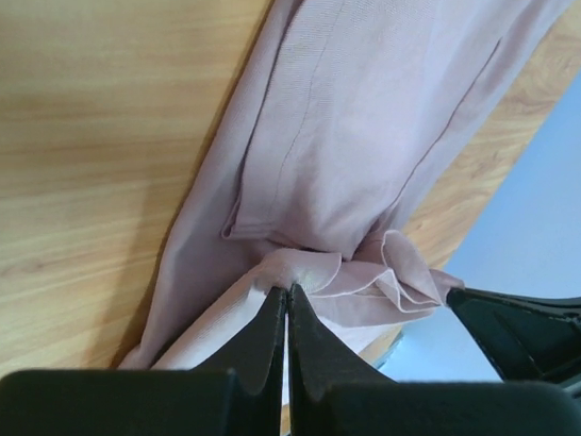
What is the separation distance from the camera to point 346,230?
24.9cm

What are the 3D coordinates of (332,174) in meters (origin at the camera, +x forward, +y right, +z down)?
(0.209, 0.021, -0.021)

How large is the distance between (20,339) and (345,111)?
15.9 centimetres

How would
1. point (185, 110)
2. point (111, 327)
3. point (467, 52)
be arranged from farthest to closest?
point (467, 52), point (111, 327), point (185, 110)

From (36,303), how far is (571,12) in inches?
17.72

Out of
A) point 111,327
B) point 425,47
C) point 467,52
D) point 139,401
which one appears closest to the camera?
point 139,401

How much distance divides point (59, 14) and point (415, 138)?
207mm

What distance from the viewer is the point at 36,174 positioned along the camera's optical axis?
0.11m

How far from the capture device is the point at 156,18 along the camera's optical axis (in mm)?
112

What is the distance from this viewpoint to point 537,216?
631mm

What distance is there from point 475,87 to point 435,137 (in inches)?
1.50

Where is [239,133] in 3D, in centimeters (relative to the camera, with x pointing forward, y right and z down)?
(15.5, -1.9, -3.1)

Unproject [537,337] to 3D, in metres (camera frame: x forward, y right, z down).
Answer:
(0.281, 0.171, 0.083)

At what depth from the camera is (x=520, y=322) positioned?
286 mm

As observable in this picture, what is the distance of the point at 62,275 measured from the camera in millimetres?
139

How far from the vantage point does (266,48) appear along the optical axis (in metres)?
0.14

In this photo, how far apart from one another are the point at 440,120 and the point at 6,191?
240 millimetres

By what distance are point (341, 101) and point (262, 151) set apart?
1.80 inches

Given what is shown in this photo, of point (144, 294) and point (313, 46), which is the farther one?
point (144, 294)

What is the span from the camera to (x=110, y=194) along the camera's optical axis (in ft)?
0.44

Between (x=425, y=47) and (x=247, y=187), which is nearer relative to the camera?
(x=247, y=187)

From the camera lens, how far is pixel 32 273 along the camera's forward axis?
0.426 ft

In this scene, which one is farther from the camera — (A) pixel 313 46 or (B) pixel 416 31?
(B) pixel 416 31
